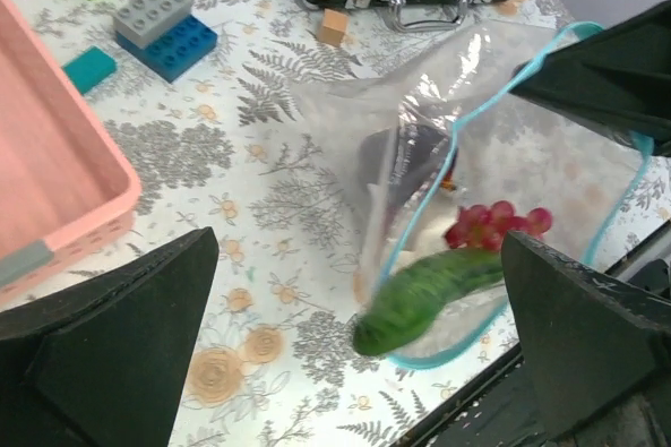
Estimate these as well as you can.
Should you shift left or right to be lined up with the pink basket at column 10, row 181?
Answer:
Left.
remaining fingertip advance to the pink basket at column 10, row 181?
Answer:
15.1 cm.
